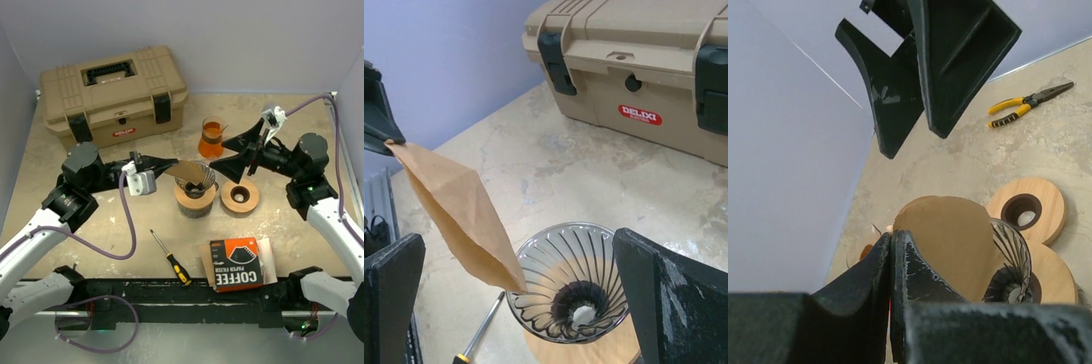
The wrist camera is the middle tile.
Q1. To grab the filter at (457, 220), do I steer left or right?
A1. left

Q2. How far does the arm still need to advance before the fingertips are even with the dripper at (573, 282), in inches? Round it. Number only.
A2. 3

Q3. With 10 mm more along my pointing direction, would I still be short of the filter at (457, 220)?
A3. Yes.

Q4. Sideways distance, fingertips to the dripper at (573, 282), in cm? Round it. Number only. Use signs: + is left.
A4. -6

